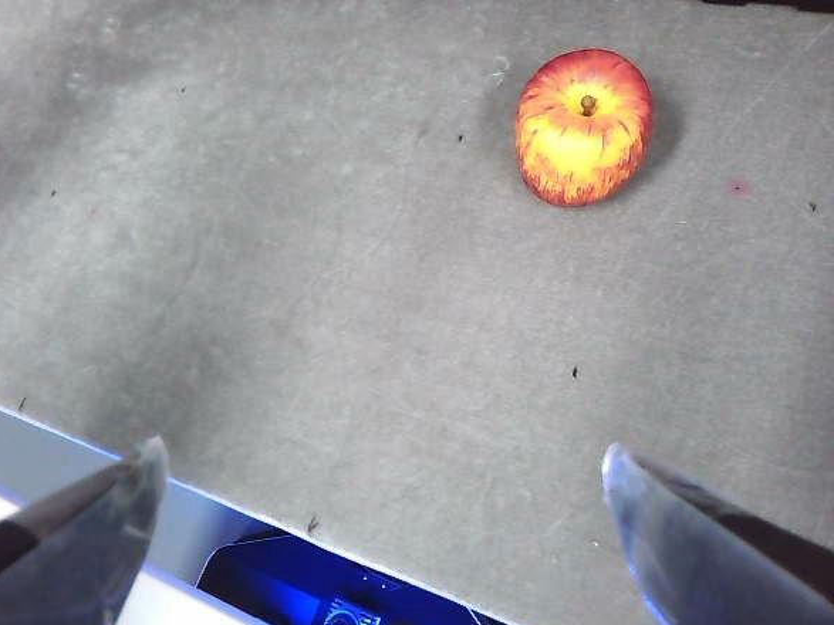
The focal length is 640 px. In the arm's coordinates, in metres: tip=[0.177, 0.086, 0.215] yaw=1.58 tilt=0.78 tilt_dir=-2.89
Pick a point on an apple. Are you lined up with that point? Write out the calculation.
Apple: at (584, 124)
Spot straight below the gripper: (479, 542)
Gap right in the image ≈ 0.064 m
Gap up in the image ≈ 0.186 m
Image right, in the arm's axes = (cos(yaw), sin(yaw)) = (cos(1.58), sin(1.58)) = (-0.009, 1.000)
Image up, in the arm's axes = (-sin(yaw), cos(yaw)) = (-1.000, -0.009)
Move = gap right * image right + gap up * image up = 0.064 * (-0.009, 1.000) + 0.186 * (-1.000, -0.009) = (-0.187, 0.062) m
Goal = tip + move = (0.177, 0.086) + (-0.187, 0.062) = (-0.010, 0.148) m
Length of the move = sqrt((-0.187)^2 + 0.062^2) = 0.197 m
Lined up (within 0.02 m)? 0.197 >= 0.02, so no
